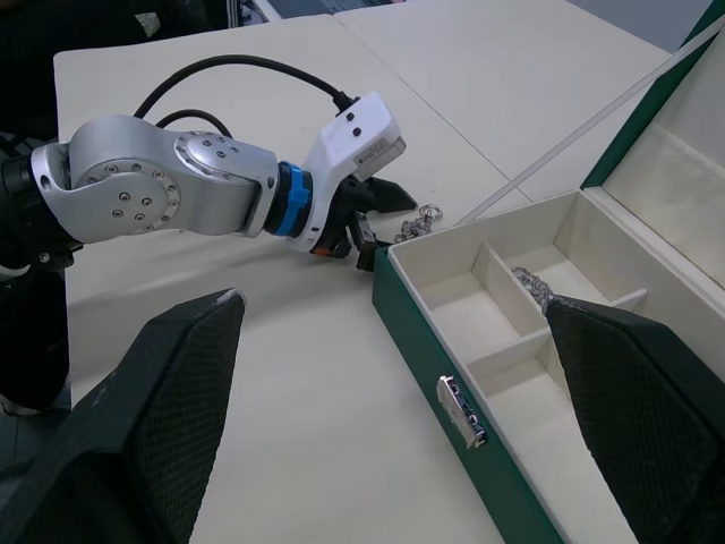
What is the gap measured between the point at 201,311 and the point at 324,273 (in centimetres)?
26.3

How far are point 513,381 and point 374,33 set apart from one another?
21.69 inches

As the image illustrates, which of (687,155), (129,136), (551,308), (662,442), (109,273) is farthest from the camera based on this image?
(109,273)

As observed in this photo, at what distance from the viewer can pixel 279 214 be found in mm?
293

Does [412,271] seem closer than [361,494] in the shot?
No

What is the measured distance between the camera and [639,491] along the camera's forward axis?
70 mm

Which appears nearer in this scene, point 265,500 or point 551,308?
point 551,308

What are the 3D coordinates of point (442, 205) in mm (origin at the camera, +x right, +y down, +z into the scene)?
(72, -58, 396)

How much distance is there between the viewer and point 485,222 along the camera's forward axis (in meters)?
0.30

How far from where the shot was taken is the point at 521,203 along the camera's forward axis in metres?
0.40

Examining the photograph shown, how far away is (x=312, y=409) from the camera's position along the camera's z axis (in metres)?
0.27

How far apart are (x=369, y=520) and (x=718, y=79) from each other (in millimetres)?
323

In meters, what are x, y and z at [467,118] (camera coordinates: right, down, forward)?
(0.118, -0.169, 0.490)

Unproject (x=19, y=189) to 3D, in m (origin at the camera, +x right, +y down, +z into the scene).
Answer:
(-0.175, -0.042, 0.225)

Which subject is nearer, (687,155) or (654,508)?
(654,508)

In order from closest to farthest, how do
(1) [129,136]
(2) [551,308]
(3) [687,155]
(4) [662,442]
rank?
(4) [662,442] < (2) [551,308] < (1) [129,136] < (3) [687,155]

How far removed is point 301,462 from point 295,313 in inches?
4.12

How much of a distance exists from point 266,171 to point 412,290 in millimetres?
116

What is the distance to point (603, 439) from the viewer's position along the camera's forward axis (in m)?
0.08

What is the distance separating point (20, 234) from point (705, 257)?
15.73 inches

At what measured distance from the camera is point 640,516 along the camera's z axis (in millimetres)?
71

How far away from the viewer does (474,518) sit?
9.24 inches

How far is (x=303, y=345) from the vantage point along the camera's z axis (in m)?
0.30
